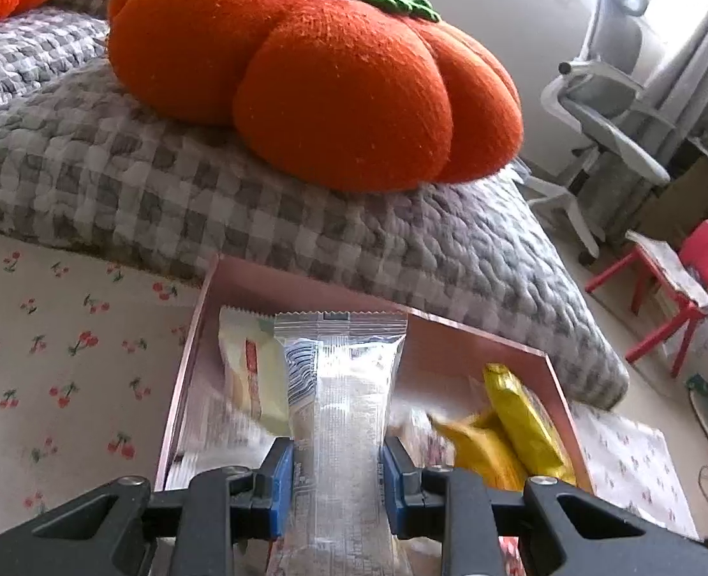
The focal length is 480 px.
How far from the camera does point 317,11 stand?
0.270 metres

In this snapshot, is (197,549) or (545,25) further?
(545,25)

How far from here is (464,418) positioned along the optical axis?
12.42 inches

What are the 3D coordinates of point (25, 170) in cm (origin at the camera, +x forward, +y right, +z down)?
(24.9, -21.1, -8.3)

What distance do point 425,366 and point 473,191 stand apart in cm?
19.8

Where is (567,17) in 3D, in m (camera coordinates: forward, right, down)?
(1.731, 0.961, -1.240)

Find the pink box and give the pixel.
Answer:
(468, 334)

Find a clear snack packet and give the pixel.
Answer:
[344,416]

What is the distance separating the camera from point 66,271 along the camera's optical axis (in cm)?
26.6

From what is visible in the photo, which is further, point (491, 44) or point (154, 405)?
point (491, 44)

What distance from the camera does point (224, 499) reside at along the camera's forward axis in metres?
0.083

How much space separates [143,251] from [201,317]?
3.55 inches

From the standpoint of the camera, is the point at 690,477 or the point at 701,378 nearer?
the point at 690,477

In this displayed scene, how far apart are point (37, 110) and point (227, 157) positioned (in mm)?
152

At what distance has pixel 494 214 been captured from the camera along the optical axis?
42.4 cm

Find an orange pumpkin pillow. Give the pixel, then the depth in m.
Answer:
(321, 71), 0.254 m

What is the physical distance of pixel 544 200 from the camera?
68.34 inches

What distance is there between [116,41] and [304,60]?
13.7 centimetres

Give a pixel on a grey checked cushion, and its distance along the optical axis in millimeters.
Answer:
(186, 186), 292 millimeters

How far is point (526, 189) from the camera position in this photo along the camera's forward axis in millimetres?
1906

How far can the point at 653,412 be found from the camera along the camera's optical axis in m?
1.133
